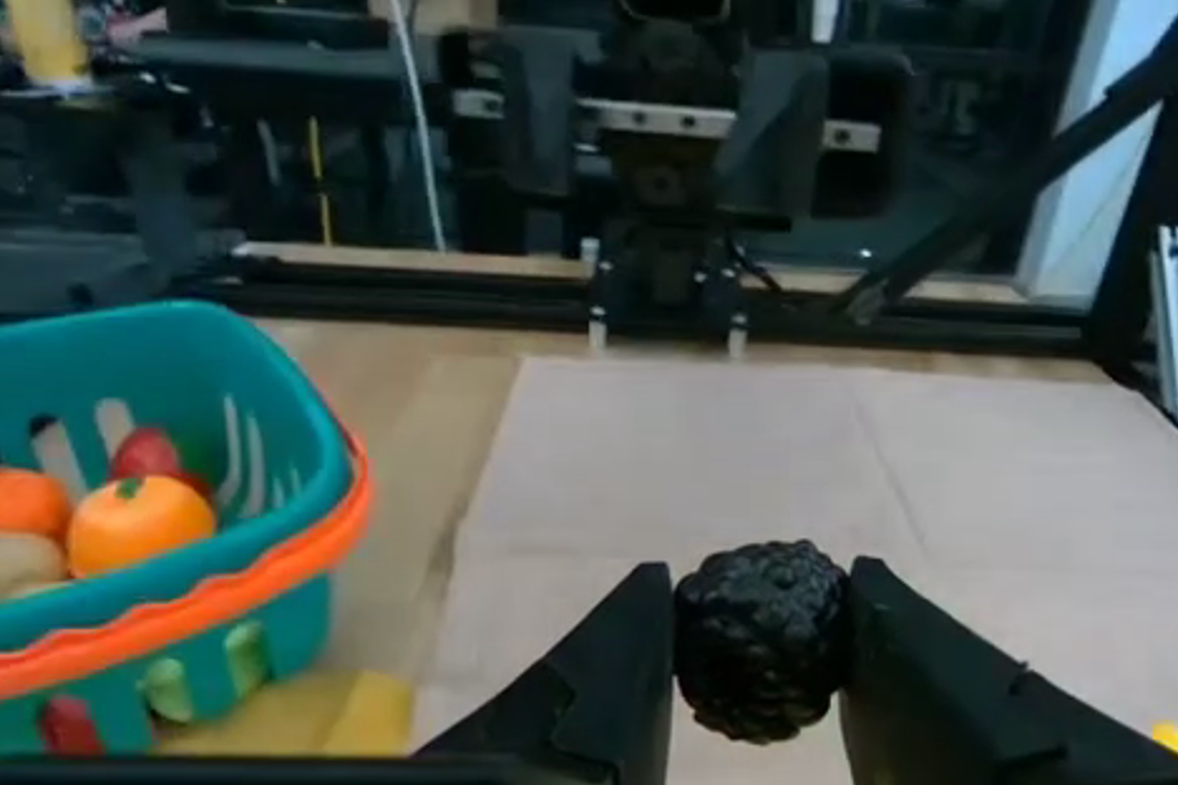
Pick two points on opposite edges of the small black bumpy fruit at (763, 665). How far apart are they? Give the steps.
Real size ≈ 2.4 cm
Edge pixels: (763, 544), (763, 743)
Size in pixels = 743 - 544 = 199 px
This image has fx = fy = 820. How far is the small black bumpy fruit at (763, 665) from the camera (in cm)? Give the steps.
Depth = focal length * real size / size in pixels = 820 * 2.4 / 199 = 9.9 cm
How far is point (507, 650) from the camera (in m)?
0.337
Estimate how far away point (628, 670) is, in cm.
7.3
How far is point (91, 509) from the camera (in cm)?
32.3
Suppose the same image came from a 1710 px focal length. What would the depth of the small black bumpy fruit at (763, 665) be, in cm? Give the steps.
Depth = focal length * real size / size in pixels = 1710 * 2.4 / 199 = 20.6 cm
